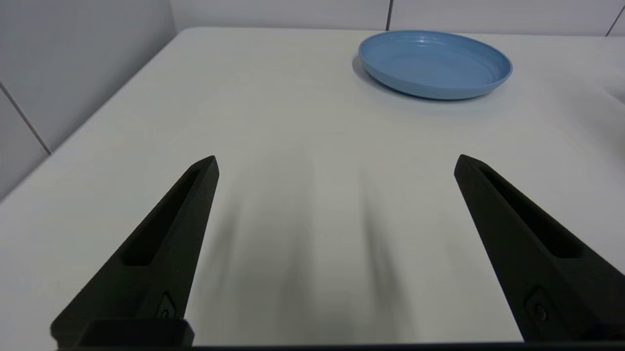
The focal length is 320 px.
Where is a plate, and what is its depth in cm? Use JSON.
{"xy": [435, 65], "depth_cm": 45.6}
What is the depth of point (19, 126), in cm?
26.3
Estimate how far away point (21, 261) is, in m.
0.208
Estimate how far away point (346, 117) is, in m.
0.350
